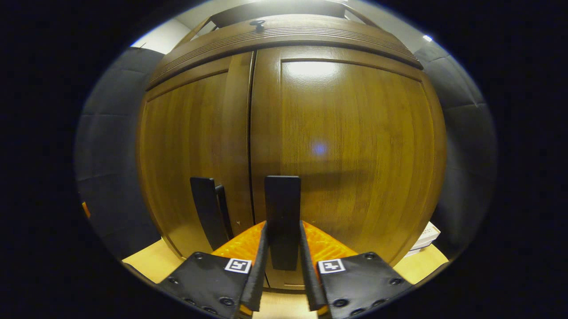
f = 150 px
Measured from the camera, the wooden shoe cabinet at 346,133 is 5.0 inches away.
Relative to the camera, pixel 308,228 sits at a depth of 4.5 inches.
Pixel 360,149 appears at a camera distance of 5.0 inches.
